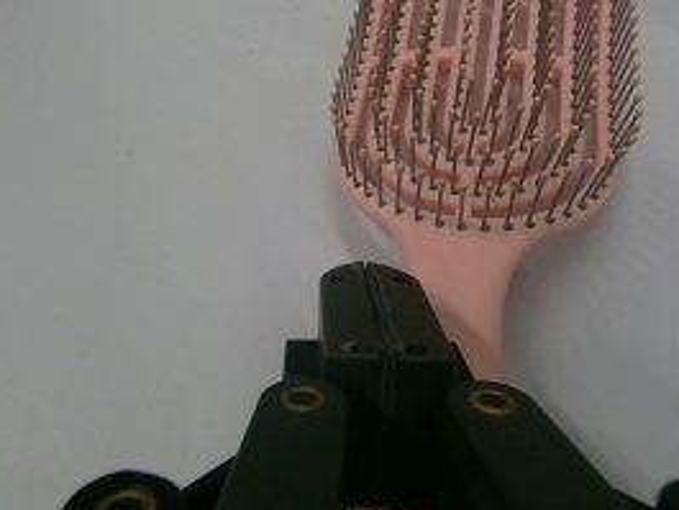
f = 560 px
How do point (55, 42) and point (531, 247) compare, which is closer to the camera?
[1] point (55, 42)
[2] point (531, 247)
2
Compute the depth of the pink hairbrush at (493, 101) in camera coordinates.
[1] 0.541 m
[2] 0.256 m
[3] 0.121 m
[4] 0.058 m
3
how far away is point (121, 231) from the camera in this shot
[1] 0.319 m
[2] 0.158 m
2
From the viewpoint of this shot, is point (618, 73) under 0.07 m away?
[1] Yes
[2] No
2
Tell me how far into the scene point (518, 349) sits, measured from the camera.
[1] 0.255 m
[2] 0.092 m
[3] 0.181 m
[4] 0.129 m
4
